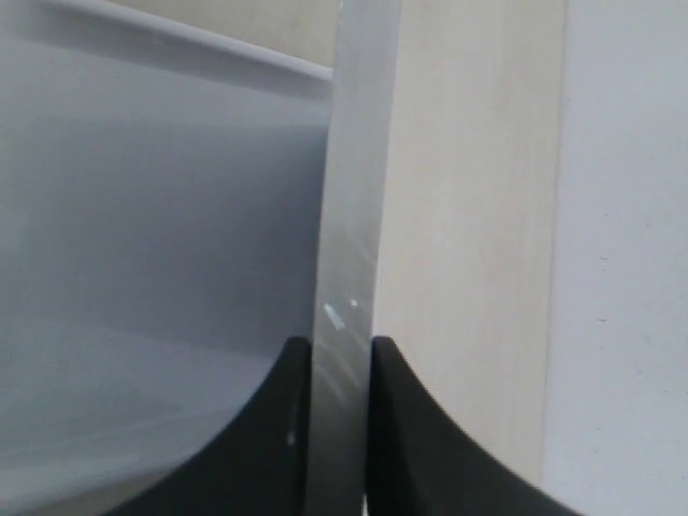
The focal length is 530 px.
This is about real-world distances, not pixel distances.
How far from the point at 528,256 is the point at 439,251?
12.7cm

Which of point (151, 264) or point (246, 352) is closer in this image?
point (151, 264)

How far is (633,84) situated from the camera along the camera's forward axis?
449 mm

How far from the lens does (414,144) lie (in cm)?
35.9

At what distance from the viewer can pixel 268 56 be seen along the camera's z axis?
27.2 centimetres

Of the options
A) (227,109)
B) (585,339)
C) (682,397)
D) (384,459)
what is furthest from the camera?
(585,339)

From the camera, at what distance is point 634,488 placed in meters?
0.440

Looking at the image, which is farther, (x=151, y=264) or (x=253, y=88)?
(x=253, y=88)

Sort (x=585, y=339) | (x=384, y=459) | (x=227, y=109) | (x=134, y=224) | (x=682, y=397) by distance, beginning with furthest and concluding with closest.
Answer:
(x=585, y=339)
(x=682, y=397)
(x=227, y=109)
(x=134, y=224)
(x=384, y=459)

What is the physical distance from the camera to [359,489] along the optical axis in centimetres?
9.6

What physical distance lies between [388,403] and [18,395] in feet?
0.577

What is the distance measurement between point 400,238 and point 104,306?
0.191 m

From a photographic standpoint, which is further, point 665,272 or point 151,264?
point 665,272

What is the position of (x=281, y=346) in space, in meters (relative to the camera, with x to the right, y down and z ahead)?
(-0.033, 0.060, 0.285)

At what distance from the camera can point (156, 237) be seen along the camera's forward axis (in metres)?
0.238

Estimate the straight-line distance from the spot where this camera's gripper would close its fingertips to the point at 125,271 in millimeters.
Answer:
144

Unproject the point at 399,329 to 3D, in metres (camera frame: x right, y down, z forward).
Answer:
(0.038, 0.063, 0.354)

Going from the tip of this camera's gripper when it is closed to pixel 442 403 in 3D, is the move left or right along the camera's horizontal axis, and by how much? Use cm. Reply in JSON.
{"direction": "right", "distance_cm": 7.3}

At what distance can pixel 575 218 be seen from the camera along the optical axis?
1.581 feet

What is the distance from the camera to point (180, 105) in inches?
9.62

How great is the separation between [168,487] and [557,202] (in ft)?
1.602

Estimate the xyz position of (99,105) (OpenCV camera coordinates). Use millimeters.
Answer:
(-100, -54, 221)

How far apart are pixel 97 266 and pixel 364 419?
0.164 metres

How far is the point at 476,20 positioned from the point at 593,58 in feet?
0.469

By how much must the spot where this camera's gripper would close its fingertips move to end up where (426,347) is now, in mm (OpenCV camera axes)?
(60, 47, 253)

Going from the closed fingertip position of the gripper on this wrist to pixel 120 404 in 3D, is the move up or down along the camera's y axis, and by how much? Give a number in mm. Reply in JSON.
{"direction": "down", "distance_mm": 40}

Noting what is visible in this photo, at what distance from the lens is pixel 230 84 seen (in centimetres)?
26.1
